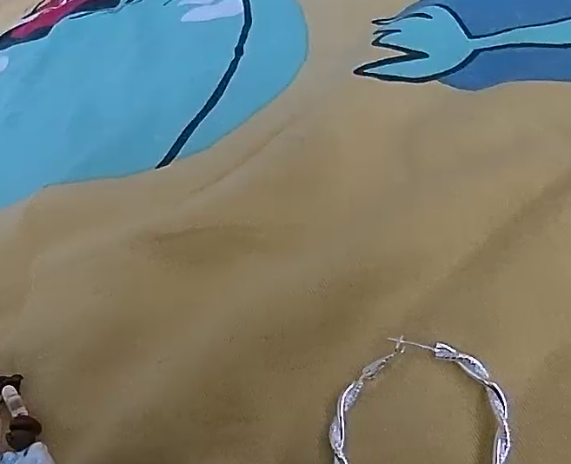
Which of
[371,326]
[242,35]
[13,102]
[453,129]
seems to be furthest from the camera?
[13,102]

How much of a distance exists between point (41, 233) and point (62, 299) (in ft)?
0.136

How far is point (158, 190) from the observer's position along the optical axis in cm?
18.2

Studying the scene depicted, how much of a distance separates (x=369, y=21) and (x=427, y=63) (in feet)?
0.192

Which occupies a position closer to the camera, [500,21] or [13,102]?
[500,21]

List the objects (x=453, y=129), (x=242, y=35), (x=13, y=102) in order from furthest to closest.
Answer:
(x=13, y=102)
(x=242, y=35)
(x=453, y=129)

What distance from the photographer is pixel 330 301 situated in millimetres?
132

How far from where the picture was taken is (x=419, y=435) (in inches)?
4.04

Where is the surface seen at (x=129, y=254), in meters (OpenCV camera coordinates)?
(-0.048, 0.006, 0.161)

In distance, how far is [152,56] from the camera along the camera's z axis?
11.35 inches

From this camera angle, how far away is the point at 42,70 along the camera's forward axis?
0.345 metres

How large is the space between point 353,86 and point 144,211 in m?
0.091

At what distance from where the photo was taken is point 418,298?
12.6cm

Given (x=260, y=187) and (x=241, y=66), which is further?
(x=241, y=66)

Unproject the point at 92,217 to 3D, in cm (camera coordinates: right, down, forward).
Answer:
(-6.7, -0.7, 18.1)

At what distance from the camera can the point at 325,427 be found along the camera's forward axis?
0.358 ft

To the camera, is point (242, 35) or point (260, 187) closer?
point (260, 187)

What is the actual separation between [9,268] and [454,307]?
147 mm

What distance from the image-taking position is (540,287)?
11.9 centimetres

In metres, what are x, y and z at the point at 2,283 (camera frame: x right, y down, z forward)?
(-0.099, 0.015, 0.169)

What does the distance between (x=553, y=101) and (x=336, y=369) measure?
123mm

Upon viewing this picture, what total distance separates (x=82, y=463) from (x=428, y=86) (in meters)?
0.167

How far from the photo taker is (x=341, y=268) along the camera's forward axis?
0.138 meters
